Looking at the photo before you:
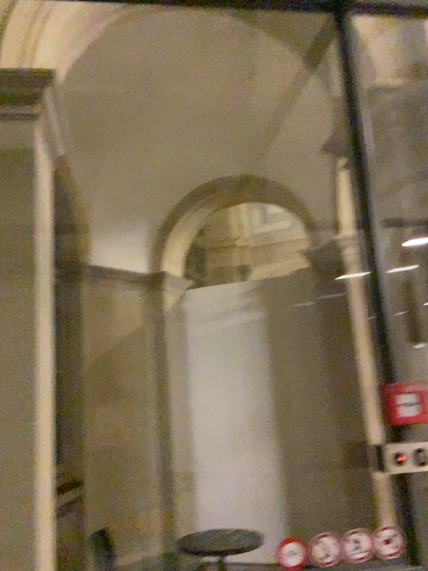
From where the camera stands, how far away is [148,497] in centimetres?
169

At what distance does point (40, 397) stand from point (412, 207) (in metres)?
1.95

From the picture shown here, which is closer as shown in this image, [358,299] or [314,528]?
[314,528]

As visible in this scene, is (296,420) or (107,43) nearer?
(296,420)

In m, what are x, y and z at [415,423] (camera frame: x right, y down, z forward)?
(0.67, 0.46, 1.82)

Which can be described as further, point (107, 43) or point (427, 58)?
point (107, 43)

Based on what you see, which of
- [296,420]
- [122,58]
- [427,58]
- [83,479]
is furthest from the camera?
[122,58]

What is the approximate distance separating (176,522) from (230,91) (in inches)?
153

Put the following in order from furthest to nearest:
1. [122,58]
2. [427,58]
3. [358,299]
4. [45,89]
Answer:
[122,58], [427,58], [45,89], [358,299]

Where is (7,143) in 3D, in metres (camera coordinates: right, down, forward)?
(-0.90, -0.62, 2.36)

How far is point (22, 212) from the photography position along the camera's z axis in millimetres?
2266

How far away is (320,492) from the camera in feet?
5.66

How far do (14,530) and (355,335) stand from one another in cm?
145

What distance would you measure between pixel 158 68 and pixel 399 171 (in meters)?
2.44

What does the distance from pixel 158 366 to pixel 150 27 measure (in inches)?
113

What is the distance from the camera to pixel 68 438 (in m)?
1.74

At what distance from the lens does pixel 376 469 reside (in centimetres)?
174

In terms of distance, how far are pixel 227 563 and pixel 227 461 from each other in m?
0.32

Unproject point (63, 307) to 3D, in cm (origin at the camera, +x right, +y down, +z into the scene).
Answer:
(-64, 9, 231)

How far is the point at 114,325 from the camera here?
1.76 meters

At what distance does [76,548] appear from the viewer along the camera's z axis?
6.95ft

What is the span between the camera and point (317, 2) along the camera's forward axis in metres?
2.16

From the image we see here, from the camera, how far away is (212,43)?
4073 mm
